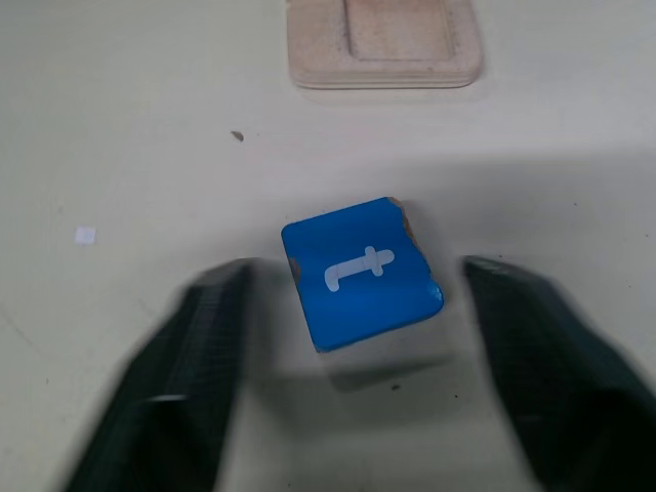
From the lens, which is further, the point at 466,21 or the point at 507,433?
the point at 466,21

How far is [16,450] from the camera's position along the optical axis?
0.09m

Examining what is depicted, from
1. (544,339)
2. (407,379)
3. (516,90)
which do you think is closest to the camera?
(544,339)

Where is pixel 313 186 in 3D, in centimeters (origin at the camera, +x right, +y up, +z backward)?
(-0.3, 1.6, -10.9)

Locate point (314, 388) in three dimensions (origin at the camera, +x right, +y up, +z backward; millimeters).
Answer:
(-2, -32, -91)

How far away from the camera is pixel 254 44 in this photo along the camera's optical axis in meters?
0.12

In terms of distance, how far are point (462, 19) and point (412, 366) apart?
0.11m

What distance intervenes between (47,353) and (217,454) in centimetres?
5.1

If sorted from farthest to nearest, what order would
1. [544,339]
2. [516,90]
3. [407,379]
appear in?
[516,90] > [407,379] > [544,339]

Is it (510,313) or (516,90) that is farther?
(516,90)

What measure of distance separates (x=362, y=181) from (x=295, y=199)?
1.9 centimetres

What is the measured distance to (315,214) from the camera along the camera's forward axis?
0.349 ft

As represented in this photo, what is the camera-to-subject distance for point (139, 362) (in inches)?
2.64

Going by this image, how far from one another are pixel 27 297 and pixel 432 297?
0.10 metres

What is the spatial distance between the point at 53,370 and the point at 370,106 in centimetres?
10.6

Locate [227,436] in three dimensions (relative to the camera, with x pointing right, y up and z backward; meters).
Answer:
(-0.019, -0.038, -0.079)

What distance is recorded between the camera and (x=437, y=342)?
0.311 ft

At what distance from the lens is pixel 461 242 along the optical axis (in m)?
0.10

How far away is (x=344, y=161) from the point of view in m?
0.11

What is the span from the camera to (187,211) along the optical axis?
106 millimetres

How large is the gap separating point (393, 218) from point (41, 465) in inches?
3.69

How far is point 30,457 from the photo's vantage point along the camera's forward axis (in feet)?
0.28
